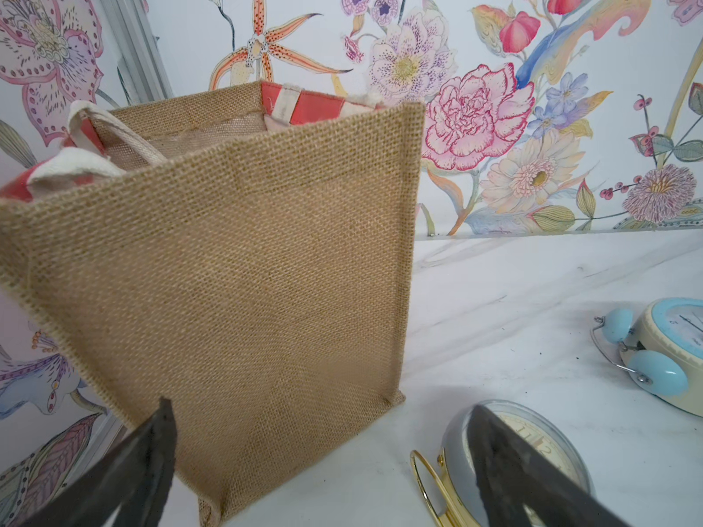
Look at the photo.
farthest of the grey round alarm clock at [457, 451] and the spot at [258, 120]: The spot at [258, 120].
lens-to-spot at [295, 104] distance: 260 mm.
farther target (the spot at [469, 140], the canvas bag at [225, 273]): The spot at [469, 140].
